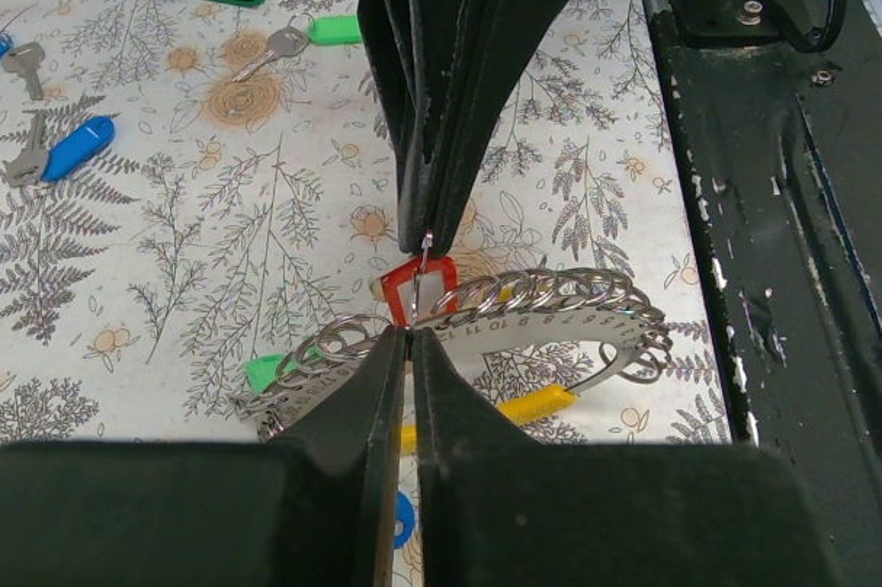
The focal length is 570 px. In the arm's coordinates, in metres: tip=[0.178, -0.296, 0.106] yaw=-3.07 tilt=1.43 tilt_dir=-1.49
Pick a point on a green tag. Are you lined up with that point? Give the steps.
Green tag: pixel (327, 29)
Where the gripper would land if it went straight down: (425, 431)
Error right in the image ≈ -0.055 m
Error up in the image ≈ 0.237 m
Image right, in the arm's axes = (cos(yaw), sin(yaw)) = (cos(-3.07), sin(-3.07)) = (-0.997, -0.072)
Image up, in the arm's axes = (-sin(yaw), cos(yaw)) = (0.072, -0.997)
Move = error right · image right + error up · image up = -0.055 · (-0.997, -0.072) + 0.237 · (0.072, -0.997) = (0.072, -0.232) m
Target = tip + move = (0.178, -0.296) + (0.072, -0.232) = (0.250, -0.528) m
Length of the move = √(0.072² + (-0.232)²) = 0.243 m
Lined up (within 0.02 m)? 0.243 ≥ 0.02, so no
